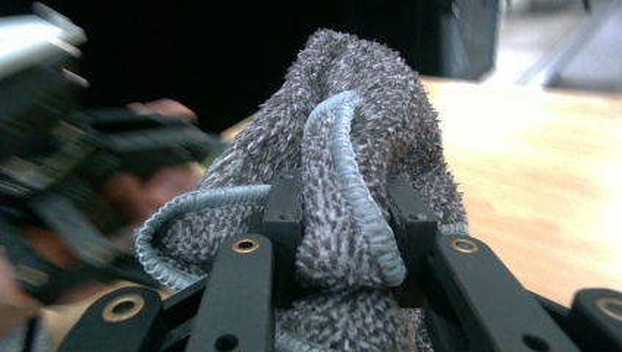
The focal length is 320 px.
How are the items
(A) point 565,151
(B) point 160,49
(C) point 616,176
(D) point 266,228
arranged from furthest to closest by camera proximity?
(B) point 160,49 → (A) point 565,151 → (C) point 616,176 → (D) point 266,228

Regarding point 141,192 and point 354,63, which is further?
point 141,192

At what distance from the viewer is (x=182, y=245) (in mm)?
90

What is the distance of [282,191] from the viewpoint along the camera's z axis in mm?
84

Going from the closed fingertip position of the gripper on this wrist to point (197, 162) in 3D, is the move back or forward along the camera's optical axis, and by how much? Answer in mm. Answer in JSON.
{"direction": "forward", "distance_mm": 66}

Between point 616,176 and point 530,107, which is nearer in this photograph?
point 616,176

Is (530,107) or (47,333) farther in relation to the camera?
(530,107)

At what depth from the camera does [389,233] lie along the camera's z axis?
73 millimetres

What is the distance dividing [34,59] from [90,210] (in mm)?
71

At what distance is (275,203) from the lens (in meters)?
0.079

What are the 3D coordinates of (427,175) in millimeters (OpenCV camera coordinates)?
(42, 0, 115)

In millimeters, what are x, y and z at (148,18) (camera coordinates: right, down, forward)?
(-418, -409, 822)

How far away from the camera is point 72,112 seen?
152 mm

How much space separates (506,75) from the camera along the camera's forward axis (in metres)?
1.779

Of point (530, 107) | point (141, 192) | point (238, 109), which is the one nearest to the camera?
point (141, 192)

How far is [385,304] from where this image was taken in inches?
2.75

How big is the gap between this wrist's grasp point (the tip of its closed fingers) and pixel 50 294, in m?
0.115

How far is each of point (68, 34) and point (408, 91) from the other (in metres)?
0.143

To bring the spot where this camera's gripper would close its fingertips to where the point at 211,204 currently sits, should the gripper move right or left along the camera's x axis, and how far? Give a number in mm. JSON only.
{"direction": "left", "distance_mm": 37}

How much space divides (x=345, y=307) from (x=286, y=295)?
14 millimetres

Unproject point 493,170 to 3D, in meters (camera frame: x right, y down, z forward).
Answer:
(0.187, -0.005, 0.323)

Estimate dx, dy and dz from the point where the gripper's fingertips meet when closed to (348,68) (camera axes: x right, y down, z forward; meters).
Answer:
(0.007, -0.051, 0.019)

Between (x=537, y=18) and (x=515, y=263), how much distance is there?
3.009 meters

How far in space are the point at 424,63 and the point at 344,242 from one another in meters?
1.487

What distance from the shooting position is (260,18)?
3.553 ft

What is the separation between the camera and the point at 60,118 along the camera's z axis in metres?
0.145
